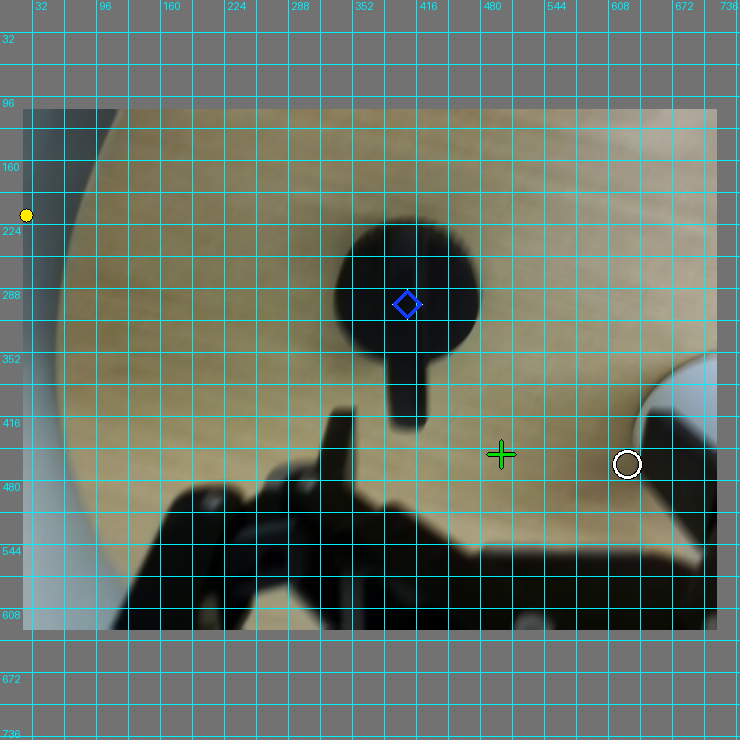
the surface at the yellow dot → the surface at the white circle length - 14 in
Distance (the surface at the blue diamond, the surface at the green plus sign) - 6 in
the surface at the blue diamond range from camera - 8 in
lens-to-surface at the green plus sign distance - 13 in
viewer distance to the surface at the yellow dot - 11 in
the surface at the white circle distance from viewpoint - 12 in
